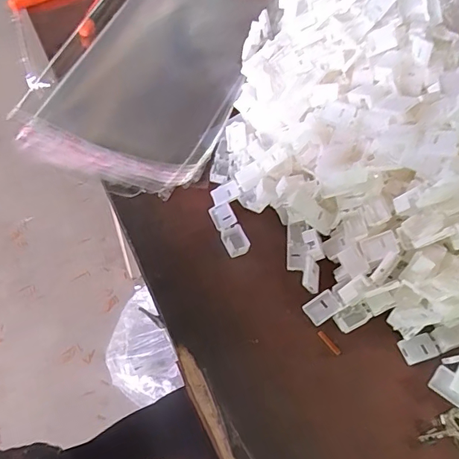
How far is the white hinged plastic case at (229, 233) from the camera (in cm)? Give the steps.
Edges: (217, 205), (242, 255)
Actual span ≈ 5.1 cm
Apparent span = √((242 − 217)² + (255 − 205)²) = 56 px
Focal length ≈ 440 px
Depth = focal length × actual span ÷ apparent span = 440 × 5.1 ÷ 56 = 40.1 cm
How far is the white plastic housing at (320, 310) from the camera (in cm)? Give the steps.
Edges: (308, 317), (337, 297)
Actual span ≈ 2.9 cm
Apparent span = √((337 − 308)² + (317 − 297)²) = 35 px
Depth = focal length × actual span ÷ apparent span = 440 × 2.9 ÷ 35 = 36.5 cm
